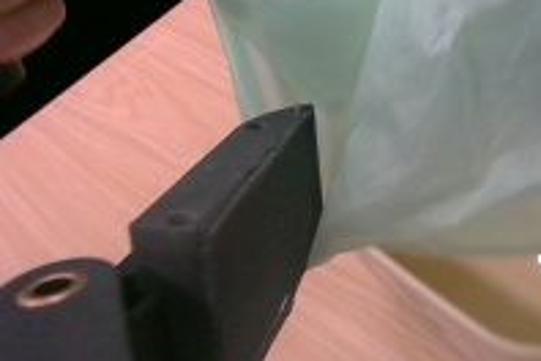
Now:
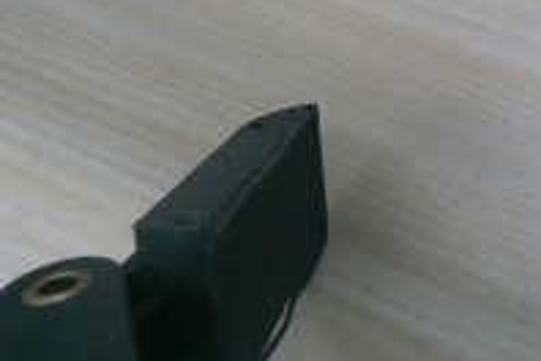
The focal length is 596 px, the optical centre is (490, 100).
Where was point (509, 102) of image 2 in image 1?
out of view
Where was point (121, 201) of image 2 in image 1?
out of view
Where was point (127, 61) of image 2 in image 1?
out of view
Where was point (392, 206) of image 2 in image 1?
out of view
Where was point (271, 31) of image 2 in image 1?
out of view
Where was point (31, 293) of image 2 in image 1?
on the gripper
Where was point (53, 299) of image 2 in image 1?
on the gripper
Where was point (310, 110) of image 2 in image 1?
on the gripper
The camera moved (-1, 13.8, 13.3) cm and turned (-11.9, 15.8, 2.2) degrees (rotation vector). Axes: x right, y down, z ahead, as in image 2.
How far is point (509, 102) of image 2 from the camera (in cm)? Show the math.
Same point in image 1: out of view, so can't triangulate
Estimated depth ≈ 11.6 cm
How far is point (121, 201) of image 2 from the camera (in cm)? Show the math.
Same point in image 1: out of view, so can't triangulate
Estimated depth ≈ 10.6 cm
